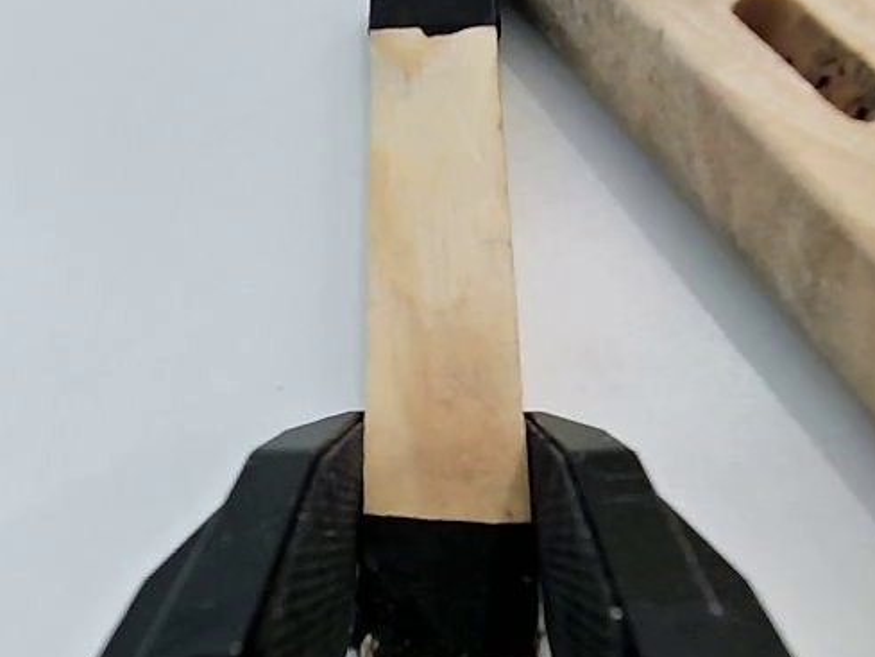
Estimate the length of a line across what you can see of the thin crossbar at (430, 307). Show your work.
True size ~ 2.6 cm
Opposite edges: (369, 307), (516, 307)
Apparent size = 516 - 369 = 147 px
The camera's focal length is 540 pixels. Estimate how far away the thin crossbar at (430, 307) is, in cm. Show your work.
Depth = focal length * true size / apparent size = 540 * 2.6 / 147 = 9.6 cm
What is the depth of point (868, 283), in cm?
7.6
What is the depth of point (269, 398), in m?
0.11
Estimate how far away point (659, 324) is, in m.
0.11
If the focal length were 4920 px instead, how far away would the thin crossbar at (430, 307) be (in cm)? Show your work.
Depth = focal length * true size / apparent size = 4920 * 2.6 / 147 = 87.0 cm
